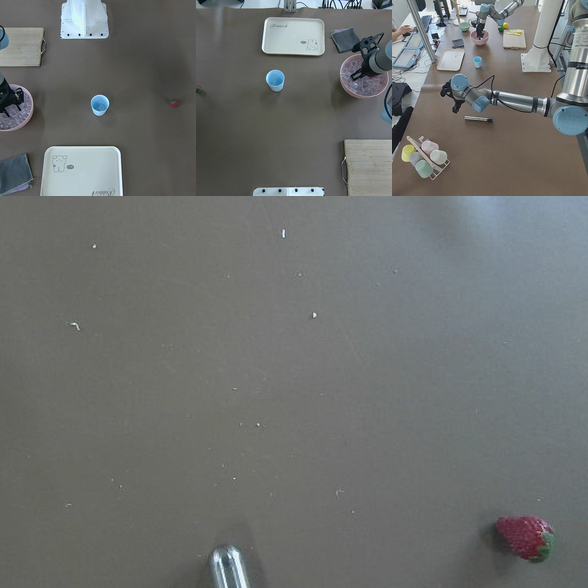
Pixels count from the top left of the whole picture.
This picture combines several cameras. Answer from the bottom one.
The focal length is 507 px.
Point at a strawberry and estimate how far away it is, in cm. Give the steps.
Location: (524, 537)
Edges: (502, 539), (552, 539)
Span in pixels = 552 - 502 = 50 px
Real span: about 3.4 cm
Depth = focal length * real span / span in pixels = 507 * 3.4 / 50 = 34.5 cm
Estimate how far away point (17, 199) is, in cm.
37.7
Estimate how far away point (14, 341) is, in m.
0.352
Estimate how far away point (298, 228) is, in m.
0.408
